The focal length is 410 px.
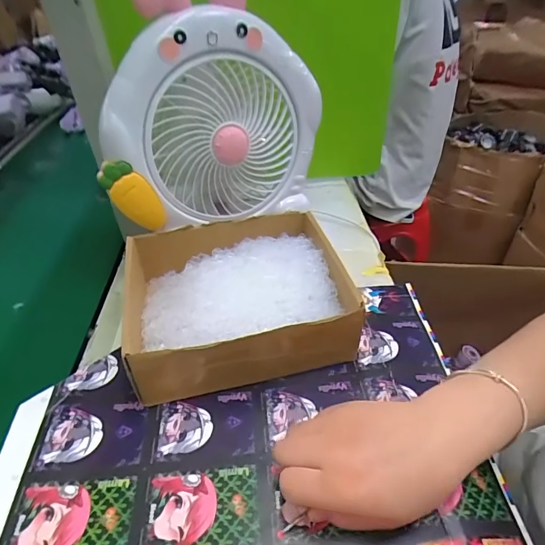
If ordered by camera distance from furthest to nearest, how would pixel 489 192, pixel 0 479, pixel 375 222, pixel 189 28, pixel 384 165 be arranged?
pixel 489 192, pixel 375 222, pixel 384 165, pixel 189 28, pixel 0 479

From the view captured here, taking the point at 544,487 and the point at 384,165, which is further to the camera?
the point at 384,165

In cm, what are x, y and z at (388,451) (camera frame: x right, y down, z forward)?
(7.5, 11.6, 26.4)

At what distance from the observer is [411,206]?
41.32 inches

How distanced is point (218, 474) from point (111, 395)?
124 mm

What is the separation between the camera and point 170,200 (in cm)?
47.3

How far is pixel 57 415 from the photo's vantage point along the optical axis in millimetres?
350

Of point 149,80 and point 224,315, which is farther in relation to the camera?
point 149,80

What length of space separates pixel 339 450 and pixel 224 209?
12.81 inches

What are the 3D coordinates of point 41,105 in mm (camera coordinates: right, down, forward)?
(-533, -385, 935)

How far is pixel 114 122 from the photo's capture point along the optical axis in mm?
417

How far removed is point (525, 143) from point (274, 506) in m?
1.70

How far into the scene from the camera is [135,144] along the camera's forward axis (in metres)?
0.43

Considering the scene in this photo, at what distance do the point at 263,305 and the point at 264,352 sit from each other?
47mm

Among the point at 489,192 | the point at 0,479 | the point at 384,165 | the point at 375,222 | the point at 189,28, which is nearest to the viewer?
the point at 0,479

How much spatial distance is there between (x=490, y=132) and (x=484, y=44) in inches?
18.99

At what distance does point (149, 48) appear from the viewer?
1.295ft

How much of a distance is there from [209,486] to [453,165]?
4.310 ft

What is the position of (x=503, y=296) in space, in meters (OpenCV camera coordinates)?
(0.581, 0.061, 1.020)

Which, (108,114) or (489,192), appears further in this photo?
(489,192)

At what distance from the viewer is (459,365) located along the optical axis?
1.18 m

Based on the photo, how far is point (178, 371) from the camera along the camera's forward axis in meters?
0.34

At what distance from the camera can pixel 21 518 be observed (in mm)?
290
